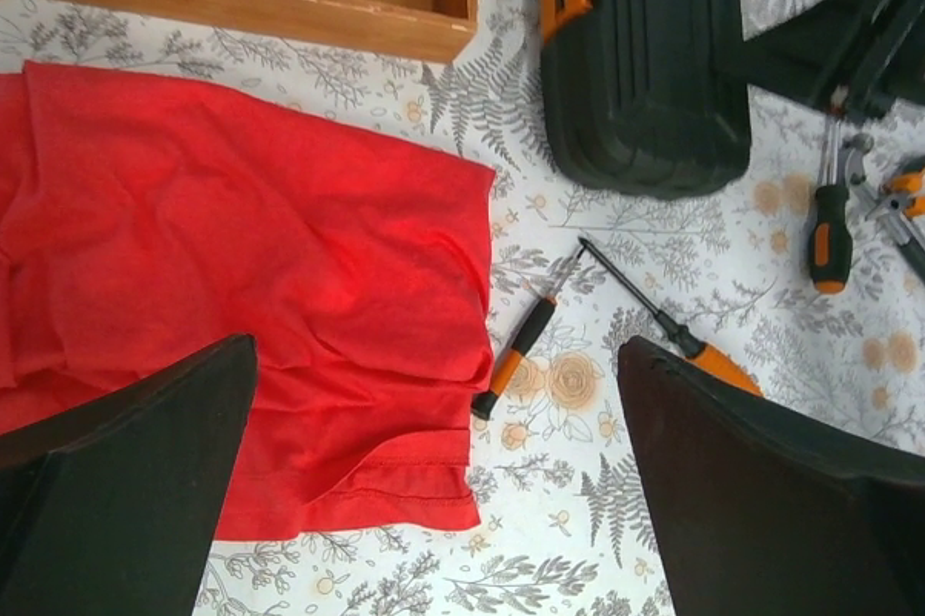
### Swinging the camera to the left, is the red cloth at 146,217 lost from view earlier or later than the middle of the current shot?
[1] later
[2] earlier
1

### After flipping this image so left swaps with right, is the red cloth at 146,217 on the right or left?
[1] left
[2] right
2

